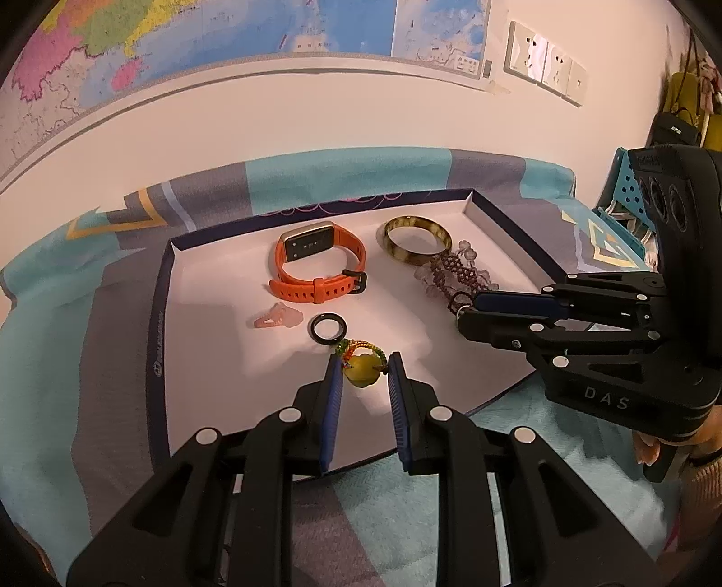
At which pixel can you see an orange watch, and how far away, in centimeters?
(315, 267), 20.7 centimeters

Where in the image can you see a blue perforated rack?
[627,198]

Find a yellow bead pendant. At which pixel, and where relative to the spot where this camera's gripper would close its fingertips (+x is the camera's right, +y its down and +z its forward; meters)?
[361, 370], offset (0.000, 0.000, -0.010)

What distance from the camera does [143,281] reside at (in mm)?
182

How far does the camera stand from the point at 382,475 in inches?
4.56

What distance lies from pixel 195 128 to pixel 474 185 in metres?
0.367

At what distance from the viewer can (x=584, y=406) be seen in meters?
0.073

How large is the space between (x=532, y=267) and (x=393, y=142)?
0.212 m

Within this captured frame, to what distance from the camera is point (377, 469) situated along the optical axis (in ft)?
0.387

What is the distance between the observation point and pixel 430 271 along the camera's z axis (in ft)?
0.656

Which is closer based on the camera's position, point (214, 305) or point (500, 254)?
point (214, 305)

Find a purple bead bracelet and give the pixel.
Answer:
[456, 270]

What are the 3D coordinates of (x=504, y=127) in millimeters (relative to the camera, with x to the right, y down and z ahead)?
(215, -249, 329)

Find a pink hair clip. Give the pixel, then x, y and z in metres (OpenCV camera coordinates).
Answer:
[275, 318], at (-0.055, 0.017, 0.168)

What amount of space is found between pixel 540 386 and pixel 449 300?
0.091 meters

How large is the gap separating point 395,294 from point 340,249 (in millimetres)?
61

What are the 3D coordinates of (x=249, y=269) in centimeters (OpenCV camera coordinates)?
(-8.7, -1.6, 20.0)

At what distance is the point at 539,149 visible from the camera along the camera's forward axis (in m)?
0.381

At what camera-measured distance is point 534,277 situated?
0.219 m

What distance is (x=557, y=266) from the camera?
194mm

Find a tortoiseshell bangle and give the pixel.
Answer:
[417,239]

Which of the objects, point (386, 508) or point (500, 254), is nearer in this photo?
point (386, 508)
